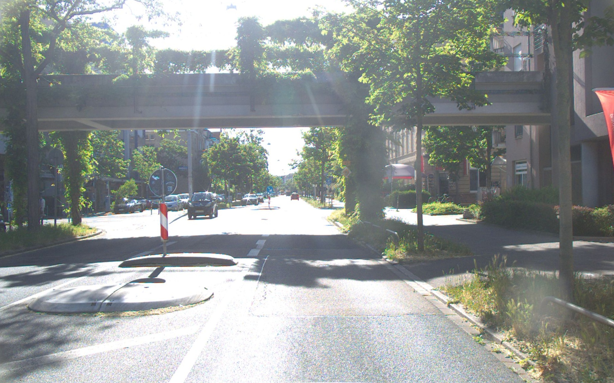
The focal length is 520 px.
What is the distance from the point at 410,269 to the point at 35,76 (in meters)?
14.5

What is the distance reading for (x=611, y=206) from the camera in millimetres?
12694

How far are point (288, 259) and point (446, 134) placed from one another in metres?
25.2

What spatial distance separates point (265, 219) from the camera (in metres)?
29.0

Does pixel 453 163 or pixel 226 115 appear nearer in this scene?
pixel 226 115

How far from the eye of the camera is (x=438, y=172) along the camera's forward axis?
5064cm

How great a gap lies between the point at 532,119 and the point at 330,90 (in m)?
11.5

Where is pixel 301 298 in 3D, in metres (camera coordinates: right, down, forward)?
(-0.09, 1.48, 7.59)

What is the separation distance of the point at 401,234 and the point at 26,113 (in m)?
16.3

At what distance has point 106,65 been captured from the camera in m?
26.0

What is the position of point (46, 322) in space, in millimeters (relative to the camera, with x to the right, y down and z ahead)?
(-3163, 1510, 6386)

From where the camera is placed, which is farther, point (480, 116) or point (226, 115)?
point (480, 116)

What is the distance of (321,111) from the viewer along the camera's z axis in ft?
73.9

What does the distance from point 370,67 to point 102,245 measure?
10.5m

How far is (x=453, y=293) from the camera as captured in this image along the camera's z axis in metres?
7.26

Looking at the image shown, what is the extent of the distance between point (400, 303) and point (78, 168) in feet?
77.9

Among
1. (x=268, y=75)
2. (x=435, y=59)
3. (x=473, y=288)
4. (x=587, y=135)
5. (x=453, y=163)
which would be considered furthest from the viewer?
(x=453, y=163)

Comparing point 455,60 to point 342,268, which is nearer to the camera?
point 342,268

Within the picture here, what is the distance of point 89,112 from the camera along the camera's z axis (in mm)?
22260

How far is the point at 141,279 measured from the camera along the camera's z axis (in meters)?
9.37

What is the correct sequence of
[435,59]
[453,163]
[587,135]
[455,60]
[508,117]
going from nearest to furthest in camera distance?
1. [435,59]
2. [455,60]
3. [587,135]
4. [508,117]
5. [453,163]

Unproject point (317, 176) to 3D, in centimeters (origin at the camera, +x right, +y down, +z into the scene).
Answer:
(126, -182, 6575)

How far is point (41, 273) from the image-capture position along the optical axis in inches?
426
